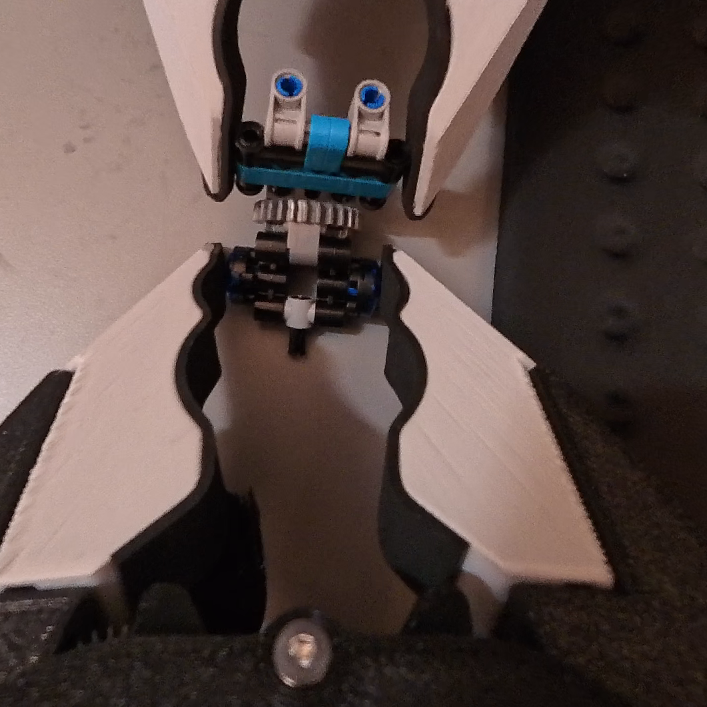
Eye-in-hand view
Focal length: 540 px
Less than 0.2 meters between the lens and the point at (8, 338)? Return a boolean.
True
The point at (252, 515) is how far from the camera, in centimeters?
14.1 centimeters.
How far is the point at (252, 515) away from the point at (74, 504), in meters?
0.076 meters.
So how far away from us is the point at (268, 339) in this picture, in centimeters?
14.8 centimeters.
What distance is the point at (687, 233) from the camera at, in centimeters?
14.1 centimeters.
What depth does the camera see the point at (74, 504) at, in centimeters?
6.9 centimeters.
